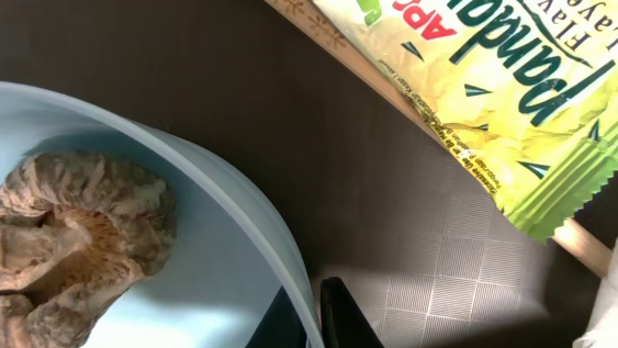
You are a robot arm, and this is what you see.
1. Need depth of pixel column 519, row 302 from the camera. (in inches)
4.0 inches
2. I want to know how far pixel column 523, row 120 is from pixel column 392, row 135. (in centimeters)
3.1 centimeters
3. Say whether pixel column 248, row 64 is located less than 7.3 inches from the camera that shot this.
Yes
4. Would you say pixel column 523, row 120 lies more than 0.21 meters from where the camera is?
No
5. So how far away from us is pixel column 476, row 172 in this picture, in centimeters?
8.3 centimeters
